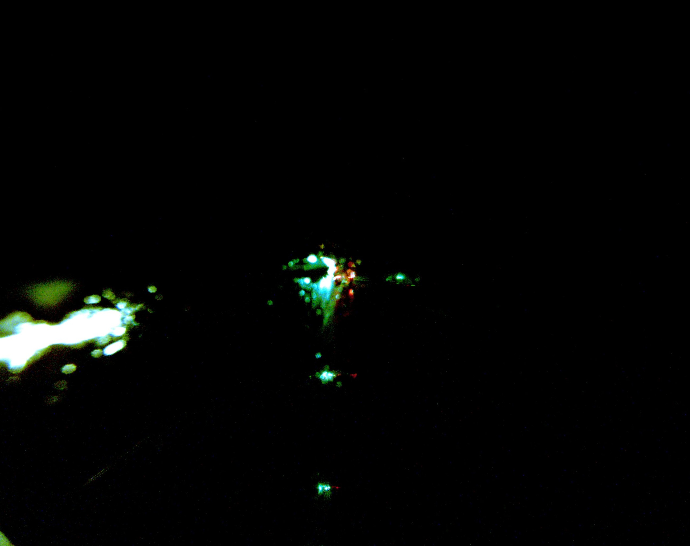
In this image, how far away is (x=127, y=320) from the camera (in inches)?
133

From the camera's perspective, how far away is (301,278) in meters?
52.5

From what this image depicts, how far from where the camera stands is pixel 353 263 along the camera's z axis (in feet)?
175

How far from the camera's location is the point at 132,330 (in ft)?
10.6

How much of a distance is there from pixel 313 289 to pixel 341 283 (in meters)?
29.1

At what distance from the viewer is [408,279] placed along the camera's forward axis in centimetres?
2582

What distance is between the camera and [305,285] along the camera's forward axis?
173ft

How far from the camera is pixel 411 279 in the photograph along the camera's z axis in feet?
85.1

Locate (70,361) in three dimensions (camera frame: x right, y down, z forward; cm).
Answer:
(-321, 102, 297)

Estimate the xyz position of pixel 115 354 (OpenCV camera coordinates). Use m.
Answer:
(-2.73, 0.95, 3.02)

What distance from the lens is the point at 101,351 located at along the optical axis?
2.98 metres

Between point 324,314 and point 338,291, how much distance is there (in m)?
14.8

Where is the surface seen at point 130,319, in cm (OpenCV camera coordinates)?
(-287, 62, 338)

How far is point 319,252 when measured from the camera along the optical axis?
5309 cm
